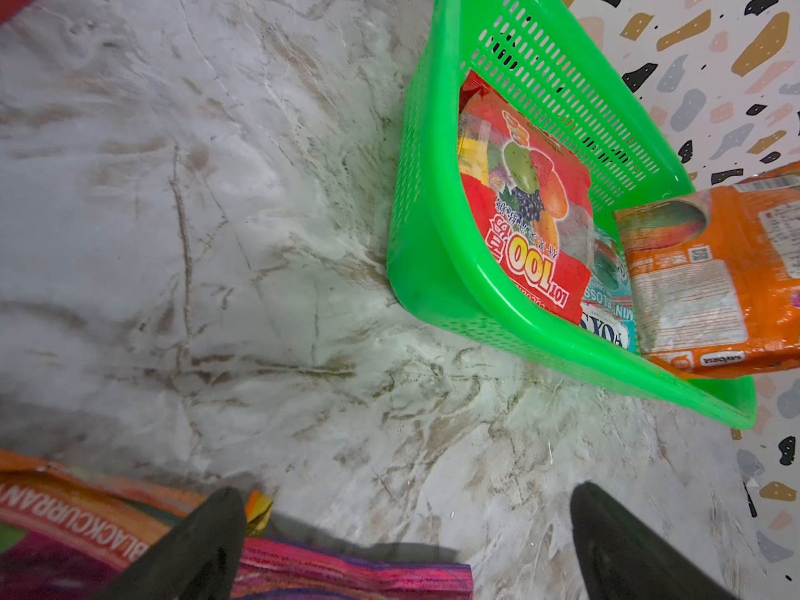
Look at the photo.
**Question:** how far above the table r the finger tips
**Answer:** 3.2 inches.

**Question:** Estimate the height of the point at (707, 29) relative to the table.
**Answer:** 5.8 inches.

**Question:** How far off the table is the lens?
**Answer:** 6.7 inches.

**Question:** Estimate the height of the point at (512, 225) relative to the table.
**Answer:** 2.4 inches.

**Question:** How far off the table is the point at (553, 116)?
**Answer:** 2.1 inches.

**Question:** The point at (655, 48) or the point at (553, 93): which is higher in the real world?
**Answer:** The point at (655, 48).

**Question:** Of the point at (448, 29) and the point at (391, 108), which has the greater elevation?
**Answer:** The point at (448, 29).

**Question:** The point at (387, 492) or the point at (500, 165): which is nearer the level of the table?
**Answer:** The point at (387, 492).

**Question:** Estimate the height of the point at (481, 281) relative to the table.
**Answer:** 3.7 inches.

